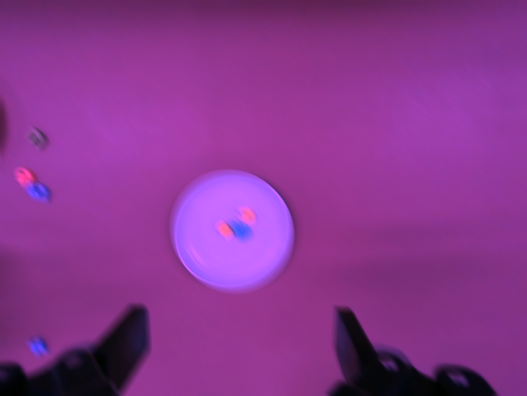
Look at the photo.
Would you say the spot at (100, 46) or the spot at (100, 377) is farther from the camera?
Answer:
I'd go with the spot at (100, 46).
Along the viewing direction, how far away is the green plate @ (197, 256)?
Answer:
55.3 cm from the camera.
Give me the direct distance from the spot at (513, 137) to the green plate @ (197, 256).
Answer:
Somewhere around 58.0 cm.
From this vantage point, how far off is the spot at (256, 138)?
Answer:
Depth: 54.2 cm.
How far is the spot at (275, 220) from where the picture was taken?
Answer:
It's 54.5 cm away.
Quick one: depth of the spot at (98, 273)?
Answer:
56.6 cm, roughly.
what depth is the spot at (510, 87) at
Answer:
Estimated at 53.3 cm.
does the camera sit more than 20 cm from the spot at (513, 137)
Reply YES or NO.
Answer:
YES
